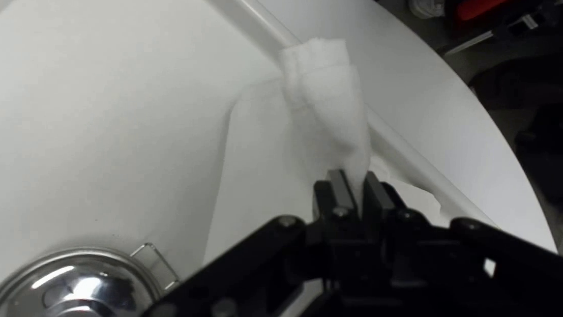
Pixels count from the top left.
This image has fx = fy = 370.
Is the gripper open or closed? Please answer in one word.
Closed
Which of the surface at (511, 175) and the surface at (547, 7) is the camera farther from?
the surface at (511, 175)
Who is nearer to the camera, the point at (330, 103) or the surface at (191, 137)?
the point at (330, 103)
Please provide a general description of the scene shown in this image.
A black gripper is positioned over a white, raised-edged surface and is at a piece of thin white material. A shiny metal object with a wire handle or clasp is partly visible in the lower left corner. Beyond the curved white edge at the upper right, the background is dark and contains a red item.
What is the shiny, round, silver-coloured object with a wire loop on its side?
It appears to be a metal pot or container with a lid.
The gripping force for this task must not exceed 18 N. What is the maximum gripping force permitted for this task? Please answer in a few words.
18 N
